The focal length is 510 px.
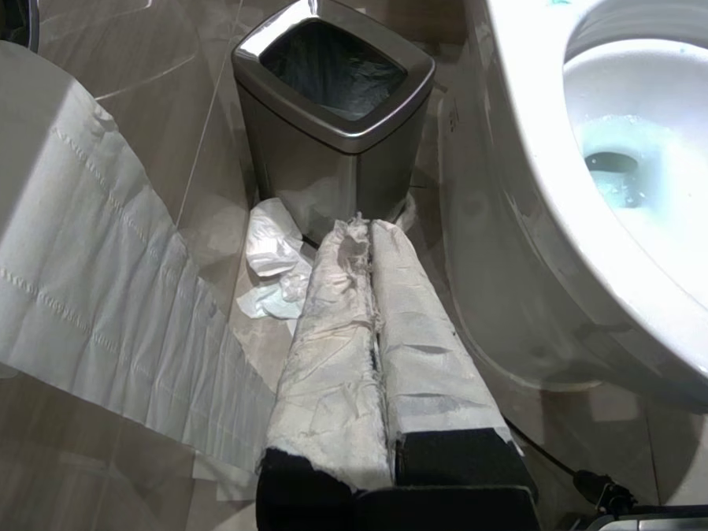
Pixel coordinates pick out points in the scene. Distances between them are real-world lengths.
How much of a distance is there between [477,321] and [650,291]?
0.347 meters

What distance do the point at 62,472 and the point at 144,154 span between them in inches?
10.51

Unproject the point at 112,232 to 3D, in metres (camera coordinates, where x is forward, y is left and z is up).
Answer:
(0.208, 0.102, 0.014)

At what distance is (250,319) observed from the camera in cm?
79.6

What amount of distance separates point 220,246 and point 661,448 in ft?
2.161

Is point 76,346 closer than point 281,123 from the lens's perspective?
Yes

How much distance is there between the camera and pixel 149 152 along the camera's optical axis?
455 mm

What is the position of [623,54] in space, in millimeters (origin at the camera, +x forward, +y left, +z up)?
(553, -282, 222)

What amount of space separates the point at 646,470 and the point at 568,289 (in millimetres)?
446

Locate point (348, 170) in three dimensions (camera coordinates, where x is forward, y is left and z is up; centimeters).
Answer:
(62.6, 0.8, 11.6)

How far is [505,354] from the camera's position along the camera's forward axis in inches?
27.07

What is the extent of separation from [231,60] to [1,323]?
1.834ft

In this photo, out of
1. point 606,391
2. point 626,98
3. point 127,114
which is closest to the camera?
point 127,114

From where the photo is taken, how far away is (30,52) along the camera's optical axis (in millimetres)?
169

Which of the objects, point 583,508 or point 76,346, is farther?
point 583,508

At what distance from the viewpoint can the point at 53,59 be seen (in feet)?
0.987

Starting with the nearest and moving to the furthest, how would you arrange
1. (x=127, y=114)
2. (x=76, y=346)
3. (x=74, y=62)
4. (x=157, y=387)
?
1. (x=76, y=346)
2. (x=157, y=387)
3. (x=74, y=62)
4. (x=127, y=114)

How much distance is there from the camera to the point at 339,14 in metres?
0.670

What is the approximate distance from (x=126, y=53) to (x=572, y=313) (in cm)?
40.9

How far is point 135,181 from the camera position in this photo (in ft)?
0.731

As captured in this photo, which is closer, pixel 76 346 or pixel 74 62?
pixel 76 346

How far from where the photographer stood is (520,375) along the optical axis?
71.6 centimetres

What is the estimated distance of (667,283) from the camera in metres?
0.366
